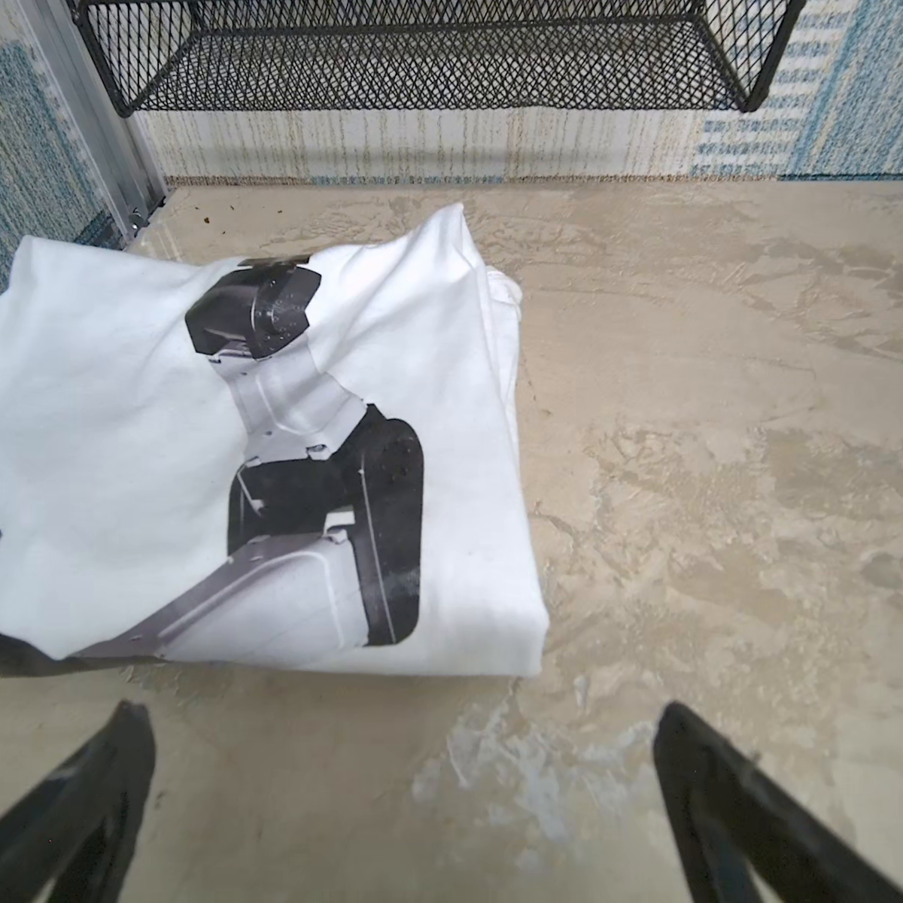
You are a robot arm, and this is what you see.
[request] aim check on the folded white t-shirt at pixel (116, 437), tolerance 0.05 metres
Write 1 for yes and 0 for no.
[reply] 0
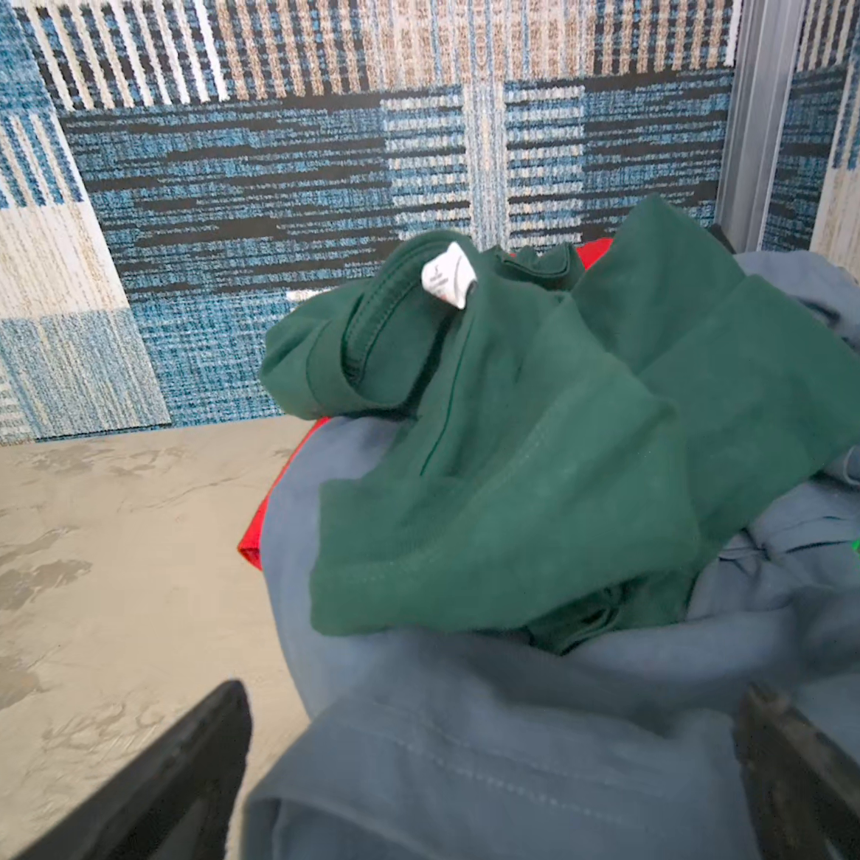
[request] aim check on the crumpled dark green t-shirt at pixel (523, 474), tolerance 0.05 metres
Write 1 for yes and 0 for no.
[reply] 1
